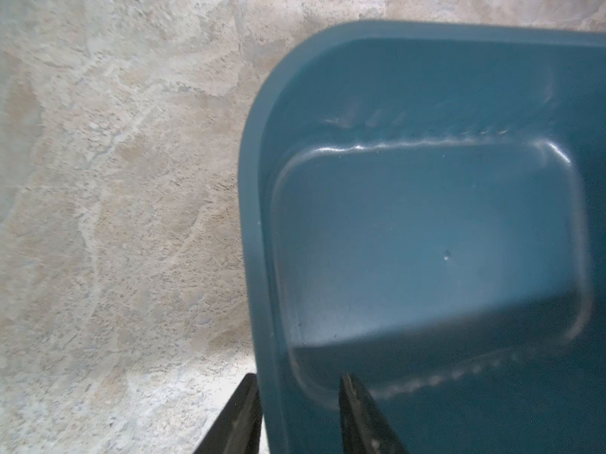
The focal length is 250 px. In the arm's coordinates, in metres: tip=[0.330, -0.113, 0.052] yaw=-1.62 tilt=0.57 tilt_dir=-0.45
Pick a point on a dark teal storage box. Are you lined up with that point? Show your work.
Dark teal storage box: pixel (458, 161)
Spot straight below the gripper: (293, 344)
Error right in the image ≈ 0.098 m
Error up in the image ≈ 0.089 m
Image right, in the arm's axes = (cos(yaw), sin(yaw)) = (cos(-1.62), sin(-1.62)) = (-0.049, -0.999)
Image up, in the arm's axes = (-sin(yaw), cos(yaw)) = (0.999, -0.049)
Move = error right × image right + error up × image up = 0.098 × (-0.049, -0.999) + 0.089 × (0.999, -0.049) = (0.084, -0.102) m
New position = tip + move = (0.330, -0.113) + (0.084, -0.102) = (0.414, -0.215) m
Length of the move = √(0.084² + (-0.102)²) = 0.132 m
Lined up (within 0.02 m)? 0.132 ≥ 0.02, so no
